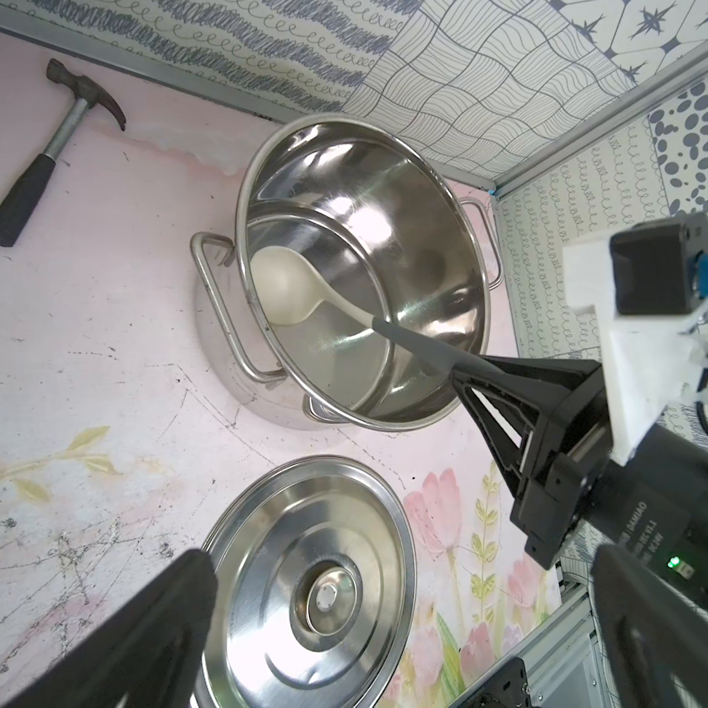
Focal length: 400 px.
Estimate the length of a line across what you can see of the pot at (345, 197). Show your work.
Real size ≈ 30.0 cm
Edges: (255, 413), (435, 173)
Size in the image = √((435 − 255)² + (413 − 173)²) = 300 px
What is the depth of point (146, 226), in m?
0.38
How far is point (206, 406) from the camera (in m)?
0.39
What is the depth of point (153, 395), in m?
0.36
